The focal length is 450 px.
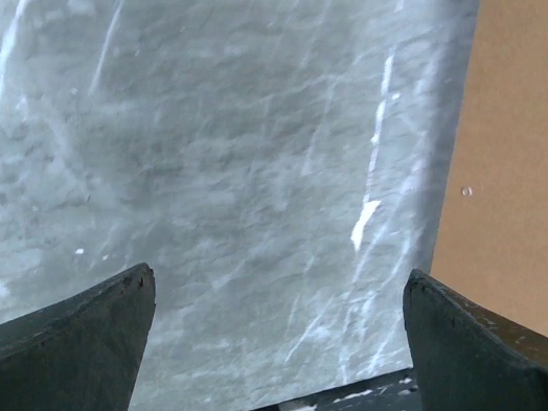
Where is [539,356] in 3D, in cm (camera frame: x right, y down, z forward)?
(4.6, 2.6, 7.5)

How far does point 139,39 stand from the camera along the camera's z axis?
0.598 ft

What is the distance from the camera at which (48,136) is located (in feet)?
0.594

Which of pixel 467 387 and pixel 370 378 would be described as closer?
pixel 467 387

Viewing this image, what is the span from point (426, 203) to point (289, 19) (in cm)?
14.1

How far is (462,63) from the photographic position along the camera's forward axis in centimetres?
25.3

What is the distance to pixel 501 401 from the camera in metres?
0.075

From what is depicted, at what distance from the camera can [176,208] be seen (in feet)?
0.695

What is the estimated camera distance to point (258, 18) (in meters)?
0.198

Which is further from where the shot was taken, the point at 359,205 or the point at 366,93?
the point at 359,205

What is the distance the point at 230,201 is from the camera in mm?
222

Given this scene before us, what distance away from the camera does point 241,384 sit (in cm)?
26.6

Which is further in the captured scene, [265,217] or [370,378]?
[370,378]

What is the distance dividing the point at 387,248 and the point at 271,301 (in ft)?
0.264

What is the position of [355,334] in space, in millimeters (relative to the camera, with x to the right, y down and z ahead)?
(54, 85, 292)

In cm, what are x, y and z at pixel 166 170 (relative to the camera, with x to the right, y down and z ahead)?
(-4.7, -1.5, 20.4)

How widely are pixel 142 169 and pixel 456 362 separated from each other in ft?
0.493

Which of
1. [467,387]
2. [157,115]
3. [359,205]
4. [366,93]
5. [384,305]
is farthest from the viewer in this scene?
[384,305]

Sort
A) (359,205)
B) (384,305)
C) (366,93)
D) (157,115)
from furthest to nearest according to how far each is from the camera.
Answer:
(384,305) > (359,205) > (366,93) > (157,115)

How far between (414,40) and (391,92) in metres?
0.029

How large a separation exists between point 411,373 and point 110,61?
29.2cm

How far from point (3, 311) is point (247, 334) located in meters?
0.120

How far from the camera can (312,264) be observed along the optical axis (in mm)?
257
